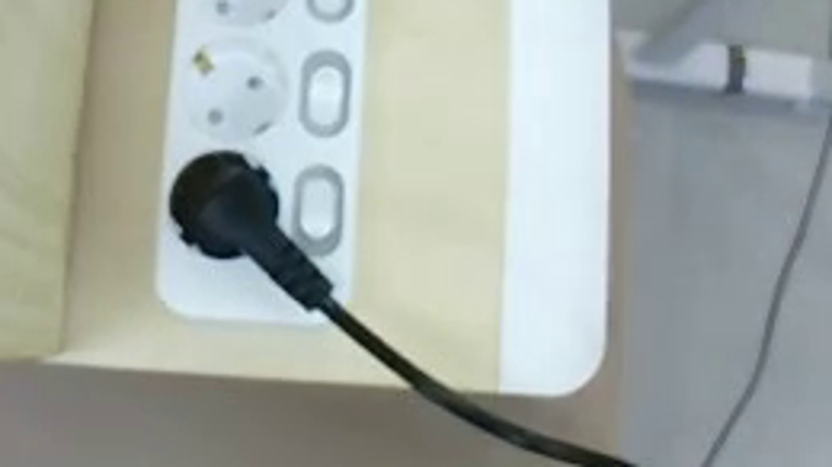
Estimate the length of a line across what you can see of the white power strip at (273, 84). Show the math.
Physical size ~ 6.8 cm
Edge pixels: (172, 80), (363, 89)
Size in pixels = sqrt((363 - 172)**2 + (89 - 80)**2) = 191 px
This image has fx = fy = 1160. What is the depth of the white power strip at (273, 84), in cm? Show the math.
Distance from the camera = focal length * physical size / size in pixels = 1160 * 6.8 / 191 = 41.3 cm
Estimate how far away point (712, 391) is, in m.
1.36
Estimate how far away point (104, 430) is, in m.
0.48
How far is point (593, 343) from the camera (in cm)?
42.8
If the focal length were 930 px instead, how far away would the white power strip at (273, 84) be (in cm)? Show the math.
Distance from the camera = focal length * physical size / size in pixels = 930 * 6.8 / 191 = 33.1 cm
